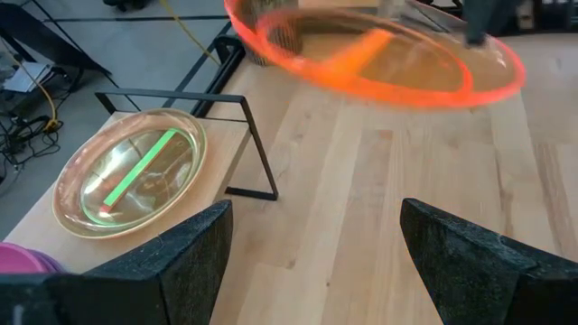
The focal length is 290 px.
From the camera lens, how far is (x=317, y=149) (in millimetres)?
479

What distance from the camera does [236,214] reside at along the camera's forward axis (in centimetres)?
43.0

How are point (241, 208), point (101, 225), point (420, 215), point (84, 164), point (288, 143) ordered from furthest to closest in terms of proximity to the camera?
point (288, 143) → point (241, 208) → point (84, 164) → point (101, 225) → point (420, 215)

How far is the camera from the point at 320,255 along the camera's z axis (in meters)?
0.371

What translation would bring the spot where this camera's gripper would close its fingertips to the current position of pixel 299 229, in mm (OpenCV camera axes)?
(1, 68, 288)

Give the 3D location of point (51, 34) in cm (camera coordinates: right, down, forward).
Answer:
(-175.9, -96.0, 212.7)

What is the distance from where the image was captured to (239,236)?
406 millimetres

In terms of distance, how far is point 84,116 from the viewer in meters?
2.196

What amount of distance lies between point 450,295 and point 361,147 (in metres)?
0.396

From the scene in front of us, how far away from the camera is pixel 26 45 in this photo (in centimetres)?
225.5

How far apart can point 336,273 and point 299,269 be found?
46 millimetres

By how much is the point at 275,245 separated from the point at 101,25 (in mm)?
3913

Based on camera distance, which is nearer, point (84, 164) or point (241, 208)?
point (84, 164)

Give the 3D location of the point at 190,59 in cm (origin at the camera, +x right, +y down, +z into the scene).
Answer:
(-85.9, -90.2, 247.1)

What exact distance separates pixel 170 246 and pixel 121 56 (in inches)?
127.47

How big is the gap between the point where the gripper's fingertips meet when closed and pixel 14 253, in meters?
0.229

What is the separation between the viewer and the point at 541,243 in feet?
1.095

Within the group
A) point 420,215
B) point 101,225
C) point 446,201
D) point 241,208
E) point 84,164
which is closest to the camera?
point 420,215

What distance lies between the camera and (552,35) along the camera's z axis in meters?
0.546

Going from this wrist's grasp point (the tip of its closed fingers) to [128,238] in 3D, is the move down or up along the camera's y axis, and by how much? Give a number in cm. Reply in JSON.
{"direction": "down", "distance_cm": 4.6}

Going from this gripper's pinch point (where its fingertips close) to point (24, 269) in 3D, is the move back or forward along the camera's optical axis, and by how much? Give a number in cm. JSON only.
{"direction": "forward", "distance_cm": 9.1}

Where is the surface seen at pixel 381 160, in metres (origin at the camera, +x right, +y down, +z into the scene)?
(0.137, -0.008, 0.443)

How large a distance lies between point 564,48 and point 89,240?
2.536 feet

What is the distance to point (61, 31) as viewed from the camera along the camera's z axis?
3349 millimetres

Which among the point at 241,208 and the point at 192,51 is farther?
the point at 192,51

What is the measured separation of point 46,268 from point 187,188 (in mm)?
110

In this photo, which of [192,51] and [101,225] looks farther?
[192,51]
